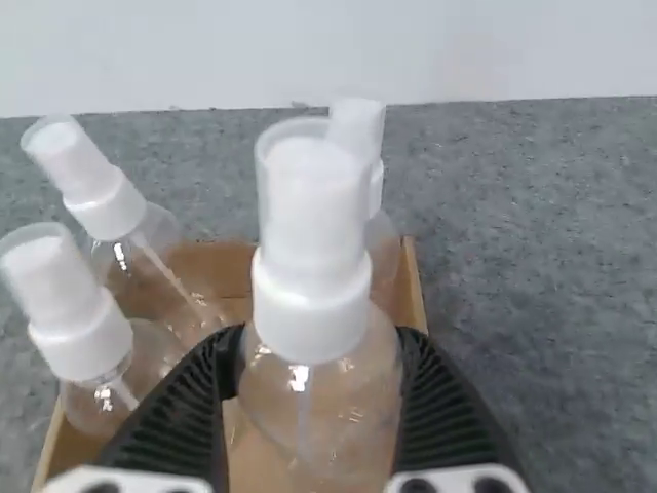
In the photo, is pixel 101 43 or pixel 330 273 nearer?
pixel 330 273

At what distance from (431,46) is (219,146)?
175 mm

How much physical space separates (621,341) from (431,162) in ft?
0.55

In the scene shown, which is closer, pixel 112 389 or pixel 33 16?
pixel 112 389

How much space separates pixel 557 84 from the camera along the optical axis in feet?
1.21

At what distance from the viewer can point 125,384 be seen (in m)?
0.15

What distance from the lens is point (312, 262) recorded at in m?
0.09

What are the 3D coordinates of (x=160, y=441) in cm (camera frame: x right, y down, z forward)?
(-3.0, 3.3, 7.9)

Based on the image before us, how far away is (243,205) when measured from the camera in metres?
0.32

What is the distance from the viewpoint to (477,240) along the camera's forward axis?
0.981ft

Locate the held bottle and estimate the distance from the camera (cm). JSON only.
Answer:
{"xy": [313, 402], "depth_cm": 10.0}

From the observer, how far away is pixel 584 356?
9.92 inches

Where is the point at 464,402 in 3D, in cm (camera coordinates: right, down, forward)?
(2.5, 3.1, 9.3)

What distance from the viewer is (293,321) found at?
0.09m

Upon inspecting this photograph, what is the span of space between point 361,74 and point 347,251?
0.982ft

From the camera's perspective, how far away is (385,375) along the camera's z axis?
10.1 cm

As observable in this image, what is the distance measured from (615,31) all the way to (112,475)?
39.7 centimetres

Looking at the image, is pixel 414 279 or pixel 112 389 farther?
pixel 414 279
